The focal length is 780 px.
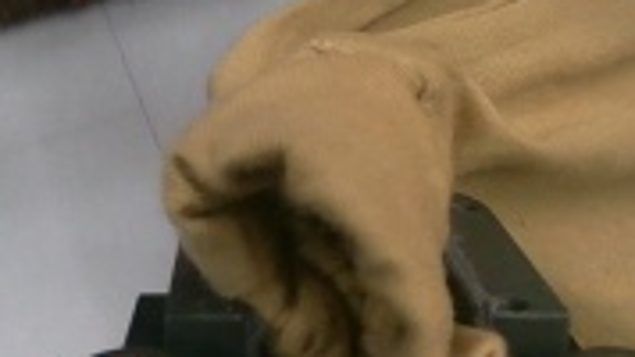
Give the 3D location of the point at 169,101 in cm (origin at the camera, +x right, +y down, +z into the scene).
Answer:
(-4.8, -2.5, 24.9)

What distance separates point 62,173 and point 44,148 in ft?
0.038

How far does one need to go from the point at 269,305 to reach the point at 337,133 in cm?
1.9

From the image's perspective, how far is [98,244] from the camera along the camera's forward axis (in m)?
0.220

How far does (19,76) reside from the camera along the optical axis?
0.823 feet

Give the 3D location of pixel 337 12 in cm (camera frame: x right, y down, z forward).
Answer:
(0.3, -2.3, 11.1)

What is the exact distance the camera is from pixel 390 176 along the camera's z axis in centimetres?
7.2

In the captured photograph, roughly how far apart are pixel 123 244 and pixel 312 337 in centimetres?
15.1

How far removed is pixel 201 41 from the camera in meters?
0.263

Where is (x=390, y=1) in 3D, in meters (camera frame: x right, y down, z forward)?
(0.010, -0.025, 0.113)

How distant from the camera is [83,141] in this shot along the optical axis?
23.9cm

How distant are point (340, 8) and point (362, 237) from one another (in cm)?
5.2

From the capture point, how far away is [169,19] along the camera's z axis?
0.267m

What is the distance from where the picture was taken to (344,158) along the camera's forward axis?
0.071 metres

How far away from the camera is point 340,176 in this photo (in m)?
0.069

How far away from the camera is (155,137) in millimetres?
241
